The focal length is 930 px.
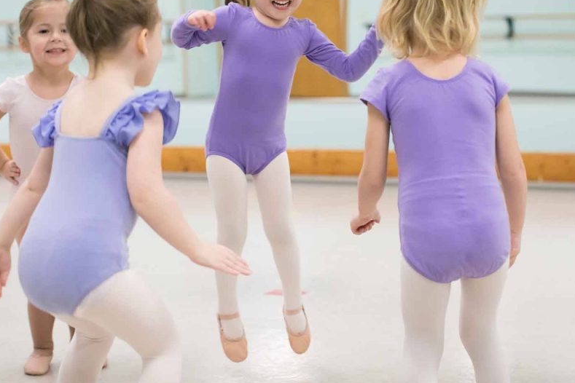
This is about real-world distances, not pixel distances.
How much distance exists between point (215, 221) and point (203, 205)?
588 mm

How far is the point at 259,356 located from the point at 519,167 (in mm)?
1259

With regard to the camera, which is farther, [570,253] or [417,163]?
[570,253]

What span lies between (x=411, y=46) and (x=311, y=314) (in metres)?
1.61

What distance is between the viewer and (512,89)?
8933 mm

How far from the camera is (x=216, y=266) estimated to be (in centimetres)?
188

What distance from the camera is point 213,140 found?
2962 millimetres

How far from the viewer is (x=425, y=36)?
204 centimetres

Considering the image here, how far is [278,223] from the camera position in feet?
9.88

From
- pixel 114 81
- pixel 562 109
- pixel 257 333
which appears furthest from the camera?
pixel 562 109

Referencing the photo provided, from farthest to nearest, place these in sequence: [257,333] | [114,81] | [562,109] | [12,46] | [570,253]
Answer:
[12,46], [562,109], [570,253], [257,333], [114,81]

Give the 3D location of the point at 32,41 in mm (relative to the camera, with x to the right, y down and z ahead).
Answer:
(-791, -466, 2864)

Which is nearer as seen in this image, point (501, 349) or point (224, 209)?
point (501, 349)

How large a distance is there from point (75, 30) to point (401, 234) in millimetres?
840

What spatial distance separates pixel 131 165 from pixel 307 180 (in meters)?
5.33

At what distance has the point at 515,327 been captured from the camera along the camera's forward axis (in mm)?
3309

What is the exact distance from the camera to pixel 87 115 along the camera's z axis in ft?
6.40

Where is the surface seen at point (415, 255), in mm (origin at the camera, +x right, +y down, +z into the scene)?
(276, 139, 2021)

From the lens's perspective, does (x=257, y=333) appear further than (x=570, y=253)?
No

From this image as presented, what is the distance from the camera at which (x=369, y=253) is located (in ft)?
14.9

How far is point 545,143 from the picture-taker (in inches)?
285

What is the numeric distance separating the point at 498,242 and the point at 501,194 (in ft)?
0.40

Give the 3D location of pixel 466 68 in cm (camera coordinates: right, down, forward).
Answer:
(40, -27, 207)
